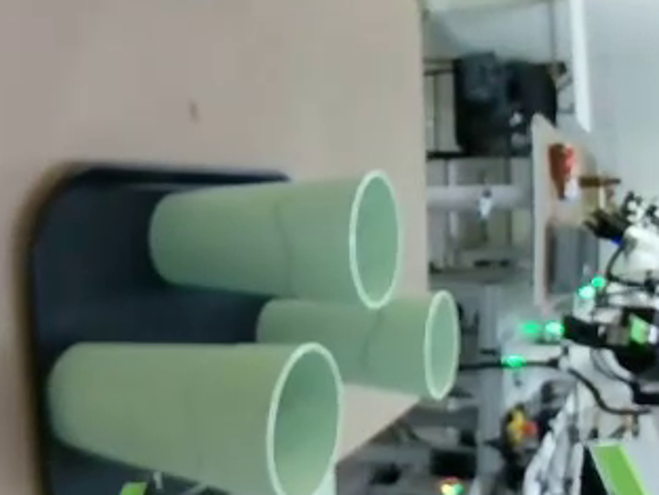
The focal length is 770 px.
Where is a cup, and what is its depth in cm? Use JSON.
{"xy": [243, 418], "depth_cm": 36.5}
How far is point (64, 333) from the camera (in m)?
0.45
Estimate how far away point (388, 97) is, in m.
0.98
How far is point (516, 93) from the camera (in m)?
3.23
